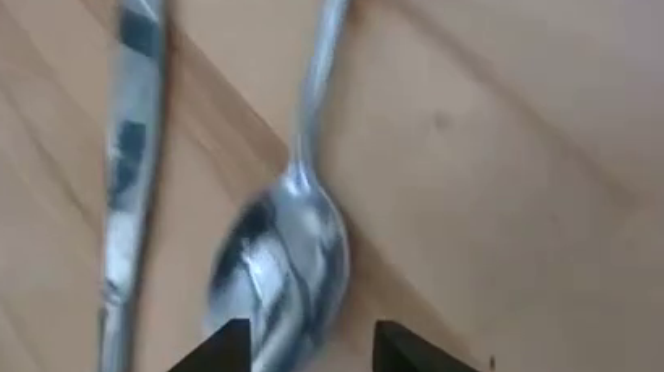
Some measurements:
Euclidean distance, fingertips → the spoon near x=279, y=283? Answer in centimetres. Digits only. 2.4
